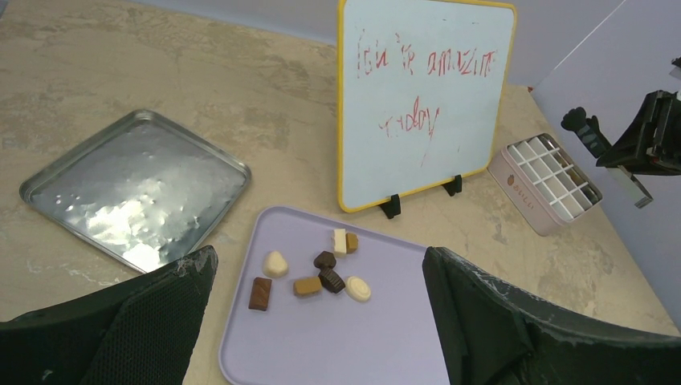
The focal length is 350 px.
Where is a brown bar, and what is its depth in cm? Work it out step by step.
Location: (258, 301)
Opposite edges: (257, 310), (263, 278)
Span in the image = √((263 - 257)² + (310 - 278)²) = 33 px
Actual span ≈ 3.5 cm
Distance = focal length × actual span / span in the image = 350 × 3.5 / 33 = 37.1 cm
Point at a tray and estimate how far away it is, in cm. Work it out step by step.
Location: (140, 190)
Opposite edges: (76, 146), (210, 231)
Span in the image = √((210 - 76)² + (231 - 146)²) = 159 px
Actual span ≈ 19.2 cm
Distance = focal length × actual span / span in the image = 350 × 19.2 / 159 = 42.3 cm
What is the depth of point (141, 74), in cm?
51.0
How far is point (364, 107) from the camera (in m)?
0.440
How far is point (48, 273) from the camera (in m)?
0.341
